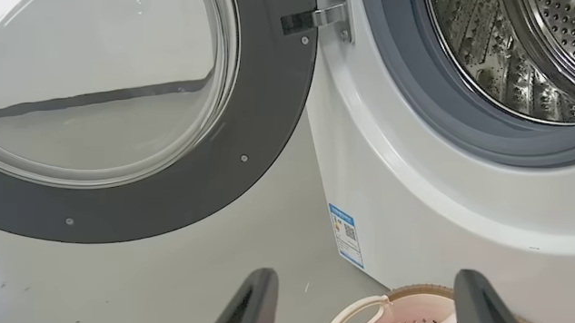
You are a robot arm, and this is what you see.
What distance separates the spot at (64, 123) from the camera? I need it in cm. 50.2 cm.
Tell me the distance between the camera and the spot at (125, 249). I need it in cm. 106.8 cm.
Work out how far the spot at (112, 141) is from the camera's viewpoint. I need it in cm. 52.6 cm.
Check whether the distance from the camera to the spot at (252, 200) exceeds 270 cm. No.
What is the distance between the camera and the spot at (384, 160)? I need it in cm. 57.0 cm.
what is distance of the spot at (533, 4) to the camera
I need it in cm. 75.0 cm.
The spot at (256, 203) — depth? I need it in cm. 112.6 cm.
